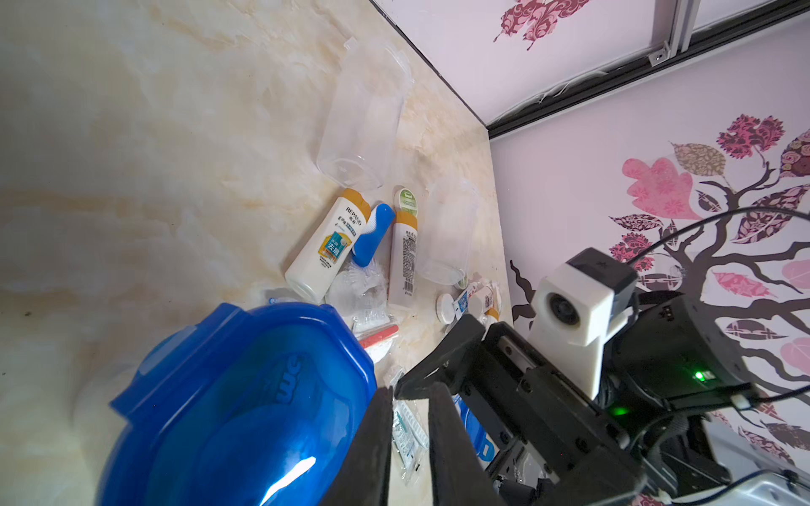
Must the end effector translate rightward to align with the blue toothbrush located at column 372, row 233? Yes or no?
no

Quick check: fingertips to the blue toothbrush located at column 372, row 233, along the approach axis, how far? A rough figure will do.
25 cm

Estimate the straight-line distance from the gripper tips to the round tub located at column 406, row 202. A rough figure will do.
33 cm

